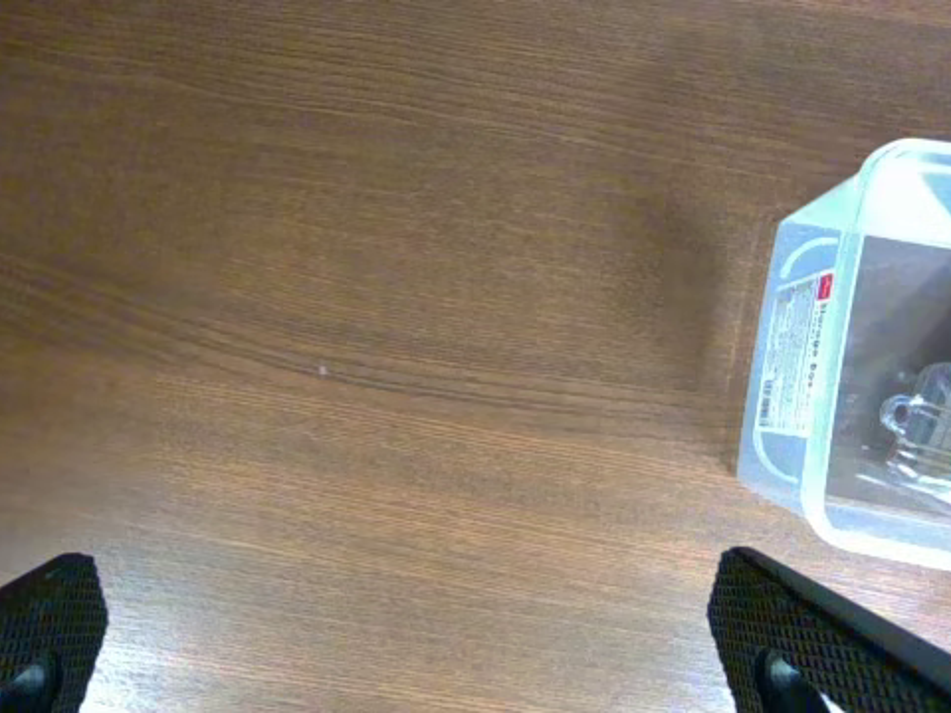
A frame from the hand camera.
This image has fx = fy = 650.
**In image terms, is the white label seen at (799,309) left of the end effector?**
No.

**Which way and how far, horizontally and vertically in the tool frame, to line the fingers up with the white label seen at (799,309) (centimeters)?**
Move 19.2 cm to the right and 4.6 cm down.

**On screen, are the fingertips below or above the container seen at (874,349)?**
In the image, the fingertips are below the container seen at (874,349).

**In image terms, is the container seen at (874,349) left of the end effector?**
No.

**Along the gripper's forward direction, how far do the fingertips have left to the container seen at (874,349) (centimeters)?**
I'd say 26.9 cm.

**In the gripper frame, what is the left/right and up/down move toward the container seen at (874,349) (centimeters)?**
To center the container seen at (874,349) on the tool axis, the gripper moves 27.2 cm to the right and 8.8 cm down.

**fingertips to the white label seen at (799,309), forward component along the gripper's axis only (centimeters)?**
22.5 cm from the fingertips.

